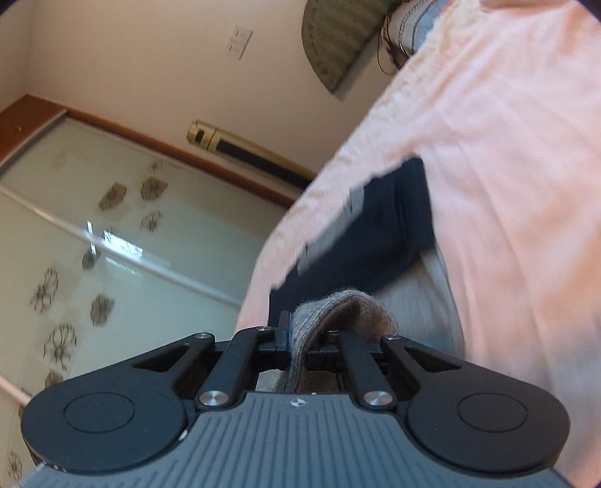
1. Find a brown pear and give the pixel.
There isn't a brown pear in this view.
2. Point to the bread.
No bread in view, so I can't say.
